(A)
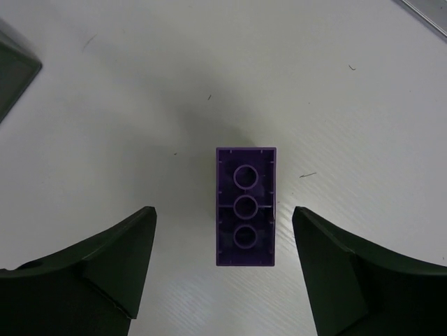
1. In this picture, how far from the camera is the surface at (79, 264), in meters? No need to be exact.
0.07 m
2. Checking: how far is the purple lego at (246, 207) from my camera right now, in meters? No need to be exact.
0.14 m
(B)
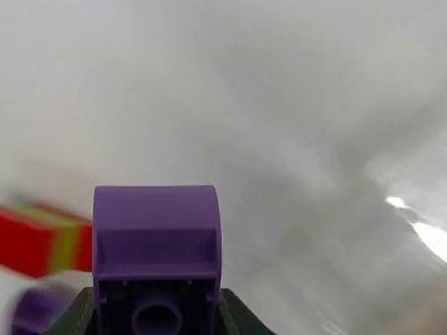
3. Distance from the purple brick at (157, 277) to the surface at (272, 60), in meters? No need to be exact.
0.20 m
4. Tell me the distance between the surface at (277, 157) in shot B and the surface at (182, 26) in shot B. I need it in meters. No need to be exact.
0.10 m
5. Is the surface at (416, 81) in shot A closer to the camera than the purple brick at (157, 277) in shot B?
No
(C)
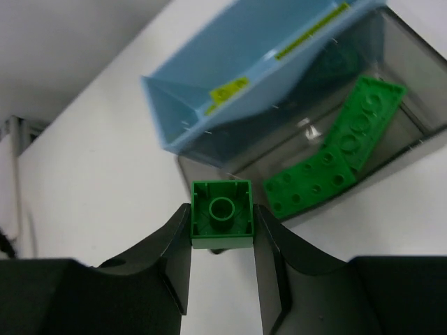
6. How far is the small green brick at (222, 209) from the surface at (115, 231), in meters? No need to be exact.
0.21 m
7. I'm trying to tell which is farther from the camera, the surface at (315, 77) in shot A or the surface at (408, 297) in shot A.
The surface at (315, 77) in shot A
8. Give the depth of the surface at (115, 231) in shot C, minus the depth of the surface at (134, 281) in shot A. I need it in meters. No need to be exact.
0.20 m
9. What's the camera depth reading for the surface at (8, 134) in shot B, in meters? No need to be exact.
0.34 m
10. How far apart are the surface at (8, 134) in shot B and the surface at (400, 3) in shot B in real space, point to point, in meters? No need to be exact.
0.26 m
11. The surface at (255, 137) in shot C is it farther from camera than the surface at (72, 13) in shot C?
No
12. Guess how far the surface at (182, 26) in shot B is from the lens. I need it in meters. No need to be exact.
0.31 m
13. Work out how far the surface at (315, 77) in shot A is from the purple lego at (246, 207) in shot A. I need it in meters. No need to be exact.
0.14 m
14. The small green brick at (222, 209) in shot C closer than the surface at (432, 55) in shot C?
Yes
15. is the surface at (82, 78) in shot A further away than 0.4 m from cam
No
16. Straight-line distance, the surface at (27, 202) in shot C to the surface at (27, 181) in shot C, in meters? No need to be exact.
0.04 m
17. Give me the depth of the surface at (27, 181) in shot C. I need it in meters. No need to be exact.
0.43 m
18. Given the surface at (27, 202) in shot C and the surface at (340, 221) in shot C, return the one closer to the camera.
The surface at (340, 221) in shot C
